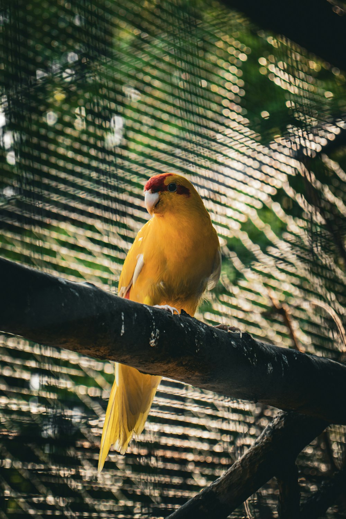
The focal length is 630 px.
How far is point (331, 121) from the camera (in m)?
0.67
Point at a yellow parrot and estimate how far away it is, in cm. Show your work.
Position in the image: (162, 285)
Edges: (100, 470), (189, 183)
Apparent size = √((189 − 100)² + (470 − 183)²) = 300 px
True size ≈ 24.5 cm
Distance = focal length × true size / apparent size = 630 × 24.5 / 300 = 51.5 cm
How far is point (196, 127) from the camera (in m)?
0.62
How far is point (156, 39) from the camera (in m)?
0.60
